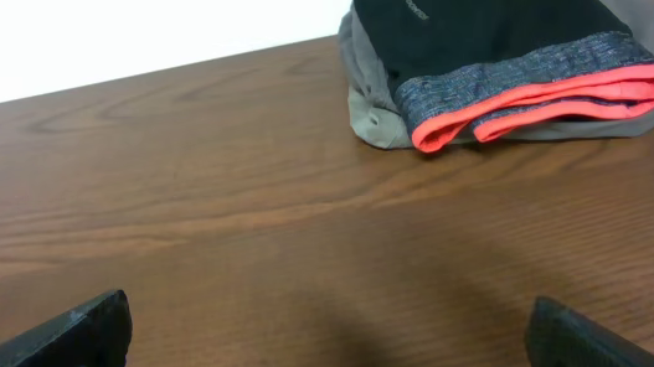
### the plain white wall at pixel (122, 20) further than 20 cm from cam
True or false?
True

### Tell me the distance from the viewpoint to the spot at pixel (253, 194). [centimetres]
Approximately 33.5 cm.

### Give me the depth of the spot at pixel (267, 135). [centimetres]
Looks like 39.9 cm.

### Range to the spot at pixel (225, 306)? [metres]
Approximately 0.258 m.

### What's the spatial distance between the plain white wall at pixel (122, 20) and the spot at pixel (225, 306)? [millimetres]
Roughly 451 mm.

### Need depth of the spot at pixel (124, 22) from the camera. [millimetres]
Maybe 532 mm.

